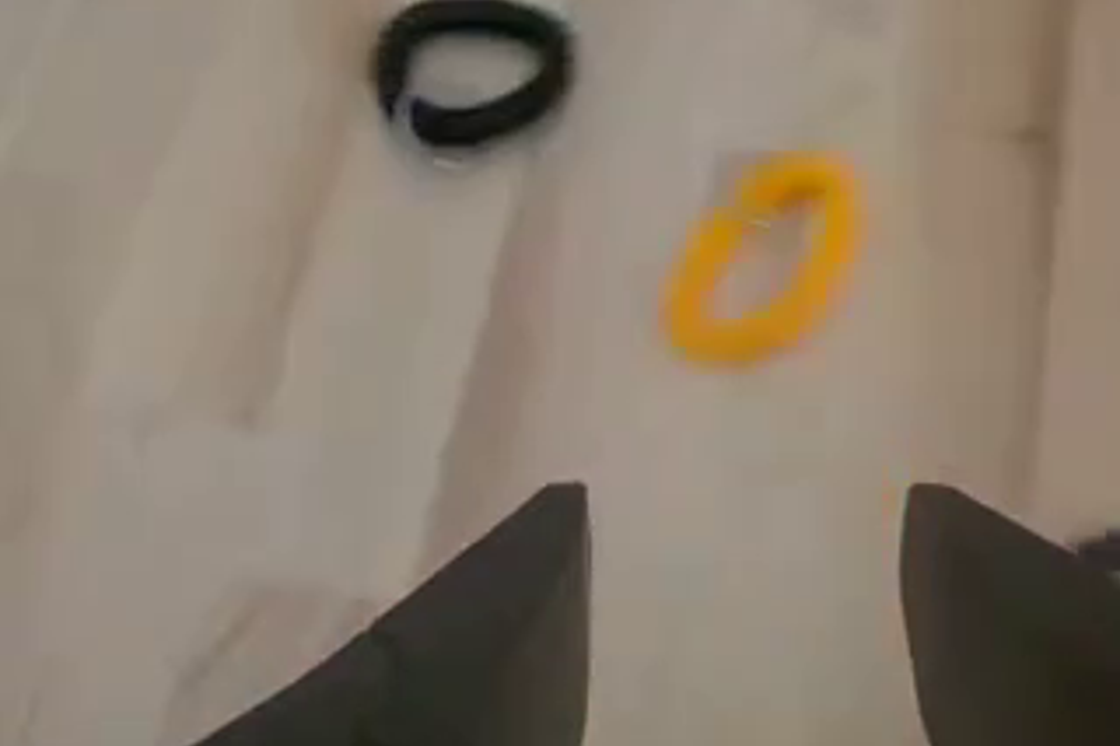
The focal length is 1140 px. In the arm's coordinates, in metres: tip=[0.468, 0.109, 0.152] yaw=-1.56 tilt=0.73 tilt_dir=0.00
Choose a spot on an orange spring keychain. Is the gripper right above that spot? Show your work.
Orange spring keychain: pixel (761, 257)
Spot straight below the gripper: (686, 675)
Offset right in the picture ~ 0.020 m
Offset up in the picture ~ 0.102 m
Picture right, in the arm's axes = (cos(yaw), sin(yaw)) = (cos(-1.56), sin(-1.56)) = (0.011, -1.000)
Picture up, in the arm's axes = (-sin(yaw), cos(yaw)) = (1.000, 0.011)
Move = offset right * picture right + offset up * picture up = 0.020 * (0.011, -1.000) + 0.102 * (1.000, 0.011) = (0.102, -0.019) m
Target = tip + move = (0.468, 0.109) + (0.102, -0.019) = (0.570, 0.090) m
Distance to move = sqrt(0.102**2 + (-0.019)**2) = 0.104 m
Lined up (within 0.02 m)? 0.104 >= 0.02, so no
